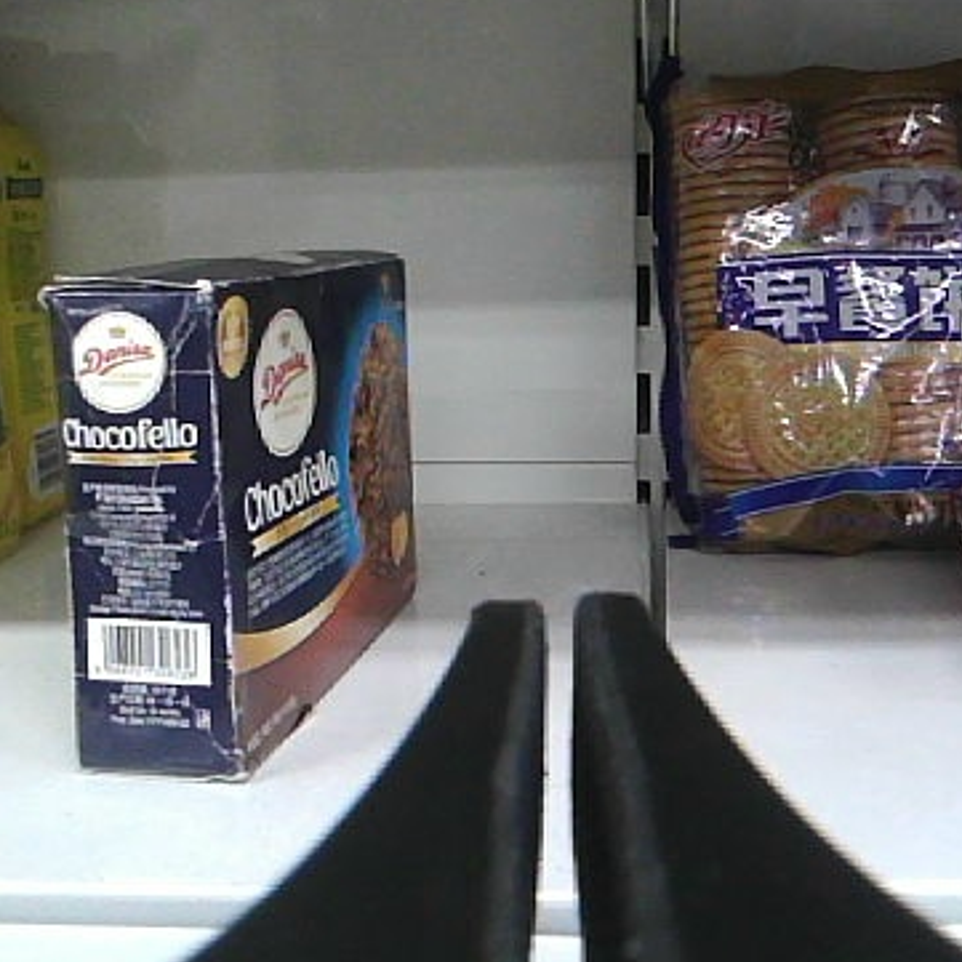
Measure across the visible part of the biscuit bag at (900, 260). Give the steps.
Physical size ~ 17.8 cm
Edges: (890, 73), (916, 544)
Size in pixels = sqrt((916 - 890)**2 + (544 - 73)**2) = 472 px
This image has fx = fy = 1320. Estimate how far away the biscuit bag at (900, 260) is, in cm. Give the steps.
Distance from the camera = focal length * physical size / size in pixels = 1320 * 17.8 / 472 = 49.8 cm
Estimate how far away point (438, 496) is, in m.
0.610
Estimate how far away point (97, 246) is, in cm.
60.3
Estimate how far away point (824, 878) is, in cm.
7.4
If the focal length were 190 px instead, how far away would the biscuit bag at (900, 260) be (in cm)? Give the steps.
Distance from the camera = focal length * physical size / size in pixels = 190 * 17.8 / 472 = 7.2 cm
